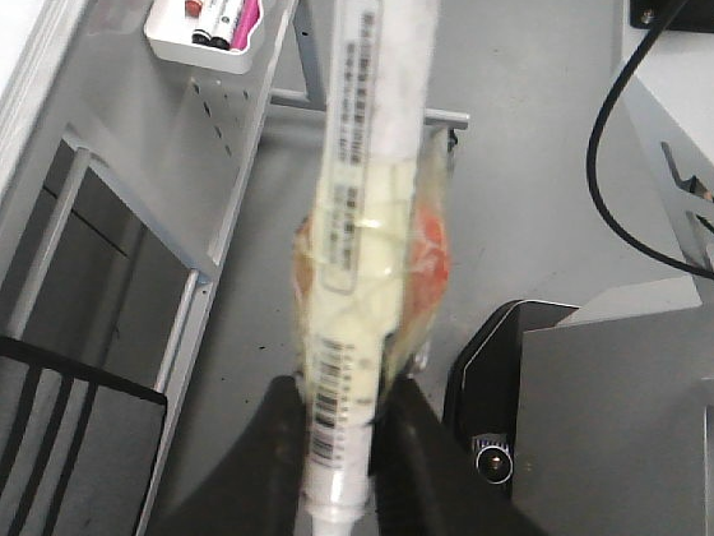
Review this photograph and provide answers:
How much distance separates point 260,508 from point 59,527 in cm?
47.1

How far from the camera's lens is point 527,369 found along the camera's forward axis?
885 mm

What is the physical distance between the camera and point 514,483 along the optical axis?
0.87m

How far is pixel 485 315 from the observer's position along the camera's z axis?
1122 mm

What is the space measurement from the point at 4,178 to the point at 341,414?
26.7 cm

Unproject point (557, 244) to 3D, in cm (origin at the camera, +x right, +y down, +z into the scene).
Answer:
(36.8, -4.4, 116.2)

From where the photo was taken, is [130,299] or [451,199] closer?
[130,299]

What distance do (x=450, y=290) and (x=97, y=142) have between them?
0.80m

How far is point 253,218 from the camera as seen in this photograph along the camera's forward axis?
1.19 metres

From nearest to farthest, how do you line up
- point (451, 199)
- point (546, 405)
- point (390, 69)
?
1. point (390, 69)
2. point (546, 405)
3. point (451, 199)

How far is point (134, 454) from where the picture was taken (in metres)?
0.58

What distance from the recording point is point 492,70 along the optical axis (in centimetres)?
128.6

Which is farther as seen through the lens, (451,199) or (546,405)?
(451,199)

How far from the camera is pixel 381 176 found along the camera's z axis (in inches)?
3.58

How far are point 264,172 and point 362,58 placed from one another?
1.16 meters

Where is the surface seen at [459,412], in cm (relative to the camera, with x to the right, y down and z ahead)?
(15.1, 21.3, 94.3)

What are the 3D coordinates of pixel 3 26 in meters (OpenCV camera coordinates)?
(-0.173, -0.118, 0.303)

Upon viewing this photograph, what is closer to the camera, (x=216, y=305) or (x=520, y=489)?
(x=520, y=489)

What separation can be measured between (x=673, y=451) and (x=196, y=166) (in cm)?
50.6

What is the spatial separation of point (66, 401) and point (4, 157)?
0.680ft

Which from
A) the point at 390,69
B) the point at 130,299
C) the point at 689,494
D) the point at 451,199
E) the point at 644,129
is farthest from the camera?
the point at 451,199

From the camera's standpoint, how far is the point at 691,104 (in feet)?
1.33

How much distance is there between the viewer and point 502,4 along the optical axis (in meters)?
1.34
